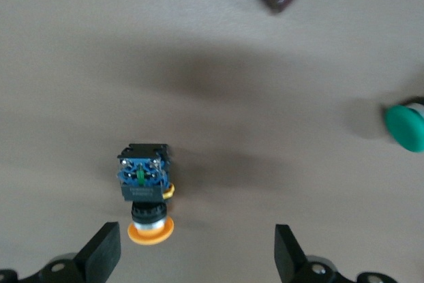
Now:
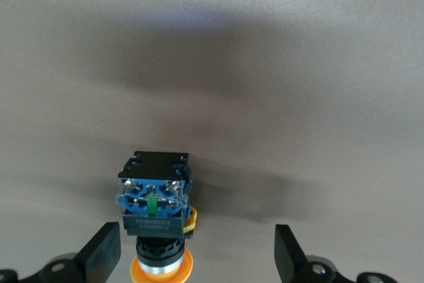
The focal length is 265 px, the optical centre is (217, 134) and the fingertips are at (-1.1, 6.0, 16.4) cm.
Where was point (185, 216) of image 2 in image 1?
[164, 186]
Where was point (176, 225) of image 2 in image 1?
[157, 192]
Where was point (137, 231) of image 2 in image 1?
[131, 197]
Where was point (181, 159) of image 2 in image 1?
[161, 147]
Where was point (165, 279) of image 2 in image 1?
[151, 234]
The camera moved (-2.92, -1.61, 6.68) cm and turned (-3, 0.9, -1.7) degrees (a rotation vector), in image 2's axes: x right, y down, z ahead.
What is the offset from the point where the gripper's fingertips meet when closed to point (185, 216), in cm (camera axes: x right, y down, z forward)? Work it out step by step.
Same point in image 1: (164, 186)
Lens distortion: small
Without the rotation = (164, 186) rotated by (3, -0.9, 1.7) degrees = (159, 170)
Shift in y = 170 - 216 = -46 px
Pixels from centre = 170 - 134 = 36 px
Depth = (focal length * move down - pixels from centre * move ahead) / shift = (265 * (-1.61) - 36 * 6.68) / (-46) = (-426.65 - 240.48) / (-46) = -667.13 / (-46) = 14.5 cm
Right of the camera = (x - centre x) * depth / focal length = (185 - 217) * 14.5 / 265 = -1.8 cm
Down from the camera = (y - centre y) * depth / focal length = (216 - 134) * 14.5 / 265 = 4.5 cm
Offset = (right, down, depth) - fingertips = (-1.8, 4.5, 14.5) - (-1.1, 6.0, 16.4) = (-0.7, -1.5, -1.9) cm
Between the fingers? maybe
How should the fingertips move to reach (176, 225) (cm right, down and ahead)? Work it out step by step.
Same point in image 1: (157, 192)
Lens distortion: small
Without the rotation = (157, 192) rotated by (3, -0.9, 1.7) degrees = (152, 176)
Shift in y = 176 - 225 = -49 px
Pixels from centre = 176 - 134 = 42 px
Depth = (focal length * move down - pixels from centre * move ahead) / shift = (265 * (-1.61) - 42 * 6.68) / (-49) = (-426.65 - 280.56) / (-49) = -707.21 / (-49) = 14.4 cm
Right of the camera = (x - centre x) * depth / focal length = (176 - 217) * 14.4 / 265 = -2.2 cm
Down from the camera = (y - centre y) * depth / focal length = (225 - 134) * 14.4 / 265 = 4.9 cm
Offset = (right, down, depth) - fingertips = (-2.2, 4.9, 14.4) - (-1.1, 6.0, 16.4) = (-1.1, -1.1, -2.0) cm
Between the fingers? maybe
